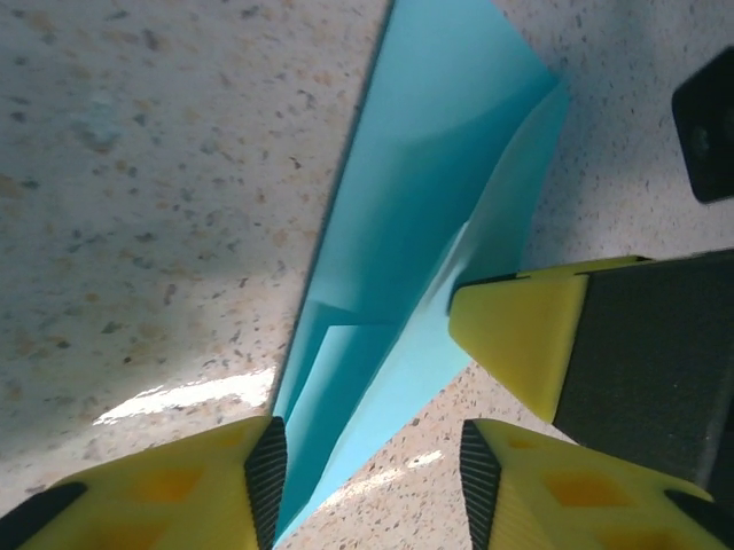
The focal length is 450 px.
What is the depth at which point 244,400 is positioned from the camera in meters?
0.120

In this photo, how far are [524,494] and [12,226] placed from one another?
0.316 ft

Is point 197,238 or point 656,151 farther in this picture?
point 656,151

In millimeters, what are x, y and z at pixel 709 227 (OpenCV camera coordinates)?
(250, -34, 322)

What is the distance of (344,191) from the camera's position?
0.122 m

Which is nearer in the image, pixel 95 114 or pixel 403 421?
pixel 95 114

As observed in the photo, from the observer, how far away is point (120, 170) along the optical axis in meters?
0.088

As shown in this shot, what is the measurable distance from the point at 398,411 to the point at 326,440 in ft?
0.100

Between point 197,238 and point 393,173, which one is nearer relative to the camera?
point 197,238

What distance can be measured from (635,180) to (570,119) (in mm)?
78

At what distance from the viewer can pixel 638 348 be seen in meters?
0.097

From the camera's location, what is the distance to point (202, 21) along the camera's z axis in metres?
0.090

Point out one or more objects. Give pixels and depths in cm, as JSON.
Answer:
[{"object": "paper plane", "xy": [424, 206], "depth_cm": 14.1}]

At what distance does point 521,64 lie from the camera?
0.497ft

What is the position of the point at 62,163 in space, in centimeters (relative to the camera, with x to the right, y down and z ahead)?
(-5.7, -2.1, 8.2)

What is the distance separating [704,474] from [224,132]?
0.126 meters

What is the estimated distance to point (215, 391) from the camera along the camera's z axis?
4.47 inches

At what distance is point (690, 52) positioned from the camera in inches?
9.00
